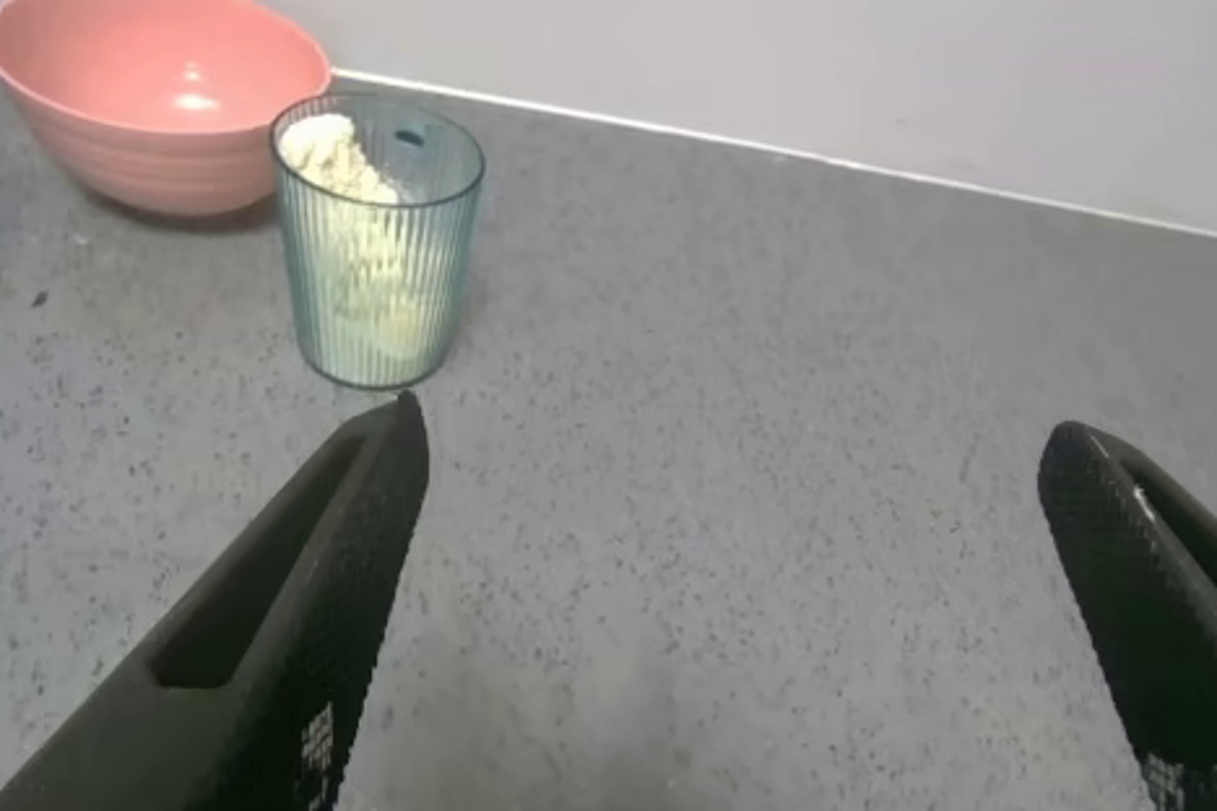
Does the ribbed cup have a width larger than 11 centimetres?
Answer: No.
I need the ribbed cup at the bowl at 152,81. Do I move it left or right in the picture?
Answer: Left.
If someone slid the ribbed cup over to the bowl at 152,81, would it travel up or down in the frame?
Answer: Up.
